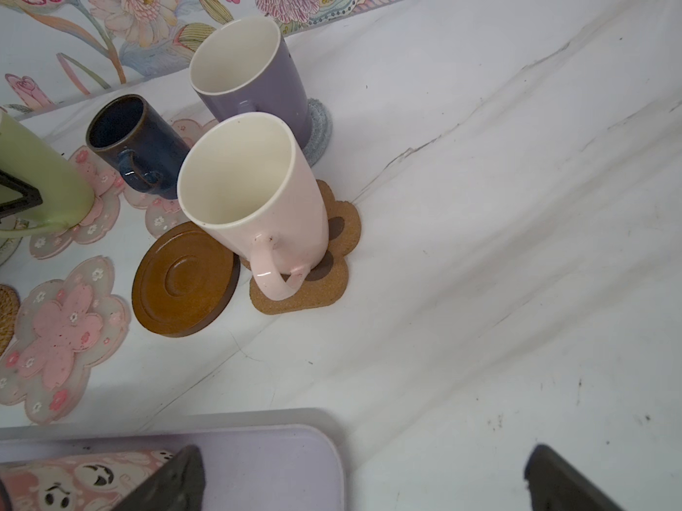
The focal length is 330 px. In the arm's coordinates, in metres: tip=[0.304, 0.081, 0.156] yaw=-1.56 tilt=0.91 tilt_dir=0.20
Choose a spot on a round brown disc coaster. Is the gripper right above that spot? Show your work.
Round brown disc coaster: at (189, 271)
Spot straight below the gripper: (409, 446)
Error right in the image ≈ -0.198 m
Error up in the image ≈ 0.142 m
Image right, in the arm's axes = (cos(yaw), sin(yaw)) = (cos(-1.56), sin(-1.56)) = (0.011, -1.000)
Image up, in the arm's axes = (-sin(yaw), cos(yaw)) = (1.000, 0.011)
Move = error right * image right + error up * image up = -0.198 * (0.011, -1.000) + 0.142 * (1.000, 0.011) = (0.140, 0.200) m
Goal = tip + move = (0.304, 0.081) + (0.140, 0.200) = (0.444, 0.281) m
Length of the move = sqrt(0.140^2 + 0.200^2) = 0.244 m
Lined up (within 0.02 m)? 0.244 >= 0.02, so no
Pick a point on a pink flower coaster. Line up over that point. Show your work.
Pink flower coaster: at (72, 320)
Spot straight below the gripper: (409, 446)
Error right in the image ≈ -0.336 m
Error up in the image ≈ 0.110 m
Image right, in the arm's axes = (cos(yaw), sin(yaw)) = (cos(-1.56), sin(-1.56)) = (0.011, -1.000)
Image up, in the arm's axes = (-sin(yaw), cos(yaw)) = (1.000, 0.011)
Move = error right * image right + error up * image up = -0.336 * (0.011, -1.000) + 0.110 * (1.000, 0.011) = (0.106, 0.337) m
Goal = tip + move = (0.304, 0.081) + (0.106, 0.337) = (0.410, 0.418) m
Length of the move = sqrt(0.106^2 + 0.337^2) = 0.353 m
Already lined up (within 0.02 m)? 0.353 >= 0.02, so no
